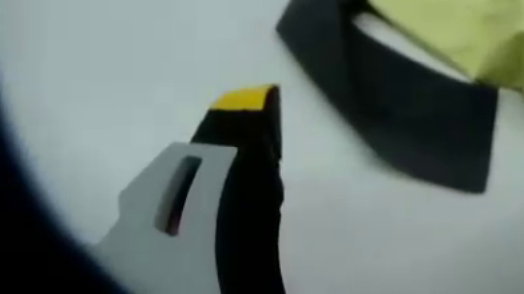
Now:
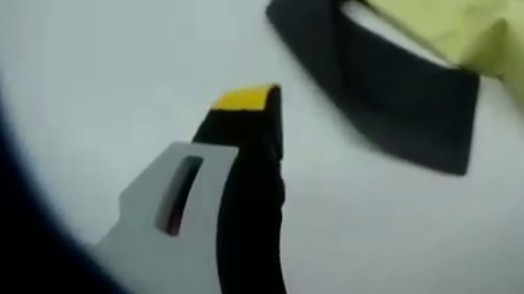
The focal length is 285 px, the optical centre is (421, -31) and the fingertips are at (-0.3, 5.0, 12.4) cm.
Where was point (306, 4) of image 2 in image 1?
[316, 15]
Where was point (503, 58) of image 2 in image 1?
[522, 69]
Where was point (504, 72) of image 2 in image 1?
[523, 84]
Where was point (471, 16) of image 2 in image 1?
[488, 24]
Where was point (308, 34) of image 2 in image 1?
[317, 46]
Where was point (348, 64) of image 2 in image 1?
[360, 79]
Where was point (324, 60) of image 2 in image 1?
[334, 75]
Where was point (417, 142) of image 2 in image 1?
[434, 161]
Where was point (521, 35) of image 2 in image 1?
out of view
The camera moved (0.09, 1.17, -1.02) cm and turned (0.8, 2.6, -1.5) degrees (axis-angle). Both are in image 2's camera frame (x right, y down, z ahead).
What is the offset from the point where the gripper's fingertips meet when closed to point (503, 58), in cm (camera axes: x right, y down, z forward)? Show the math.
In image 1: (522, 69)
Lens distortion: too large to triangulate
Depth by eye ≈ 21.7 cm
Right of the camera ≈ 6.7 cm
Down from the camera ≈ 7.2 cm
Offset = (right, down, depth) − fingertips = (6.7, 7.2, 21.7) − (-0.3, 5.0, 12.4) = (7.0, 2.2, 9.3) cm
Between the fingers? no
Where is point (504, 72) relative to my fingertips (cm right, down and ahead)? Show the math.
In image 1: (523, 84)
Lens distortion: too large to triangulate
Depth by eye ≈ 21.8 cm
Right of the camera ≈ 6.9 cm
Down from the camera ≈ 8.6 cm
Offset = (right, down, depth) − fingertips = (6.9, 8.6, 21.8) − (-0.3, 5.0, 12.4) = (7.2, 3.6, 9.4) cm
Between the fingers? no
